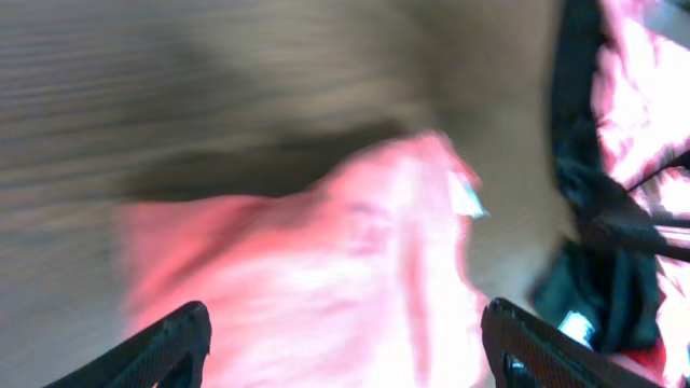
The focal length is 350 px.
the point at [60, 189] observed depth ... 20.7 centimetres
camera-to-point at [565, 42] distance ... 45.6 centimetres
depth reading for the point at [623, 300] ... 36.1 centimetres
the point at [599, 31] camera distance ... 47.4 centimetres
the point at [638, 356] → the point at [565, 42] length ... 38.0 centimetres
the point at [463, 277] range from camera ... 32.5 centimetres
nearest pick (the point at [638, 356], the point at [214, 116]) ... the point at [214, 116]
